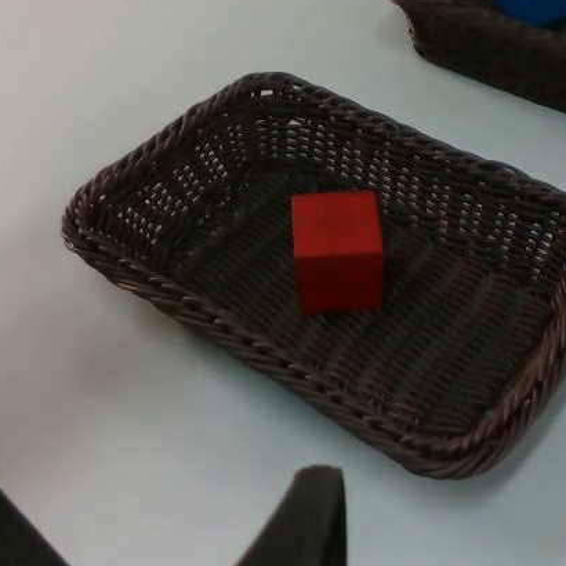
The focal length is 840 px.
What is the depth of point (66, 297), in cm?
51.8
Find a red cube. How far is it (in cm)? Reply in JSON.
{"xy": [337, 232], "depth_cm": 46.8}
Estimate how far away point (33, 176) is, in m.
0.596
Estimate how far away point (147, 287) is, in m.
0.446
